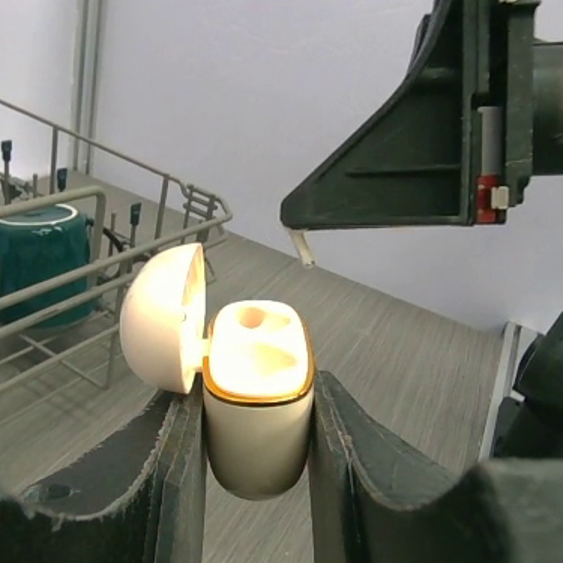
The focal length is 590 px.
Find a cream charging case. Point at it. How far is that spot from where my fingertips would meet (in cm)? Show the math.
Where the fingertips would meet: pixel (258, 381), depth ≈ 14.9 cm
Cream charging case: pixel (251, 358), depth ≈ 12.0 cm
Forward = object depth - fingertip depth = 12.0 - 14.9 = -2.9 cm
Right of the fingertips ≈ -0.1 cm
Down from the fingertips ≈ -0.8 cm
Straight-line distance = √(forward² + right² + down²) = √((-2.9)² + (-0.1)² + (-0.8)²) = 3.0 cm
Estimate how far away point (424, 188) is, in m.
0.254
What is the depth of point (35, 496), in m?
0.070
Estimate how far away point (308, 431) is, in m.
0.123
